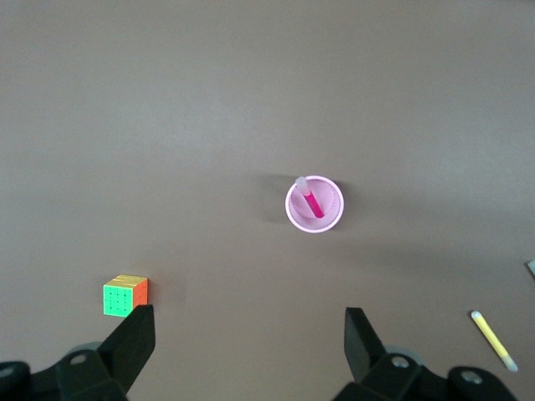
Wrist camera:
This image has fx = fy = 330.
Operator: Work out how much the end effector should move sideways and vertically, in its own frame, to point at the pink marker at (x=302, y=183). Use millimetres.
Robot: 58 millimetres right, then 65 millimetres up
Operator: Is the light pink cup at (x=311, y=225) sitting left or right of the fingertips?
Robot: right
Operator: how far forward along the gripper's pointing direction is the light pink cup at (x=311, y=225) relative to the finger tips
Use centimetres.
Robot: 38.1 centimetres
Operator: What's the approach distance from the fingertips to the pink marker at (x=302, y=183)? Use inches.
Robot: 13.1 inches
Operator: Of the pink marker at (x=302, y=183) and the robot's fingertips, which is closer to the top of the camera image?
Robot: the pink marker at (x=302, y=183)
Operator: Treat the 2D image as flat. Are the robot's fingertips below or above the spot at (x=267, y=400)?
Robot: above
